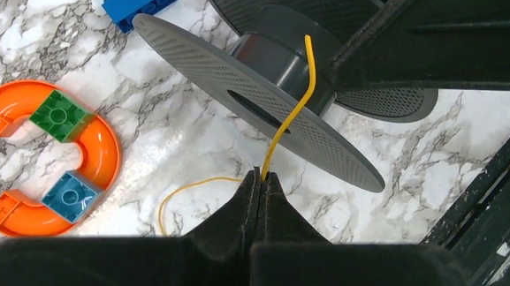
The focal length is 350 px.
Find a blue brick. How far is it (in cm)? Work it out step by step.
Position in the image: (72, 196)
Edges: (58, 214), (85, 178)
Size in pixels = √((85 - 58)² + (214 - 178)²) = 45 px
Physical size ≈ 3.5 cm
Distance from the camera = focal length × physical size / size in pixels = 350 × 3.5 / 45 = 27.2 cm
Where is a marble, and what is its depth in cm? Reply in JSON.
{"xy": [55, 34], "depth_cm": 31.3}
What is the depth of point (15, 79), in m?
0.307
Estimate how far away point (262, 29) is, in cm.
19.6
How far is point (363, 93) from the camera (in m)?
0.216
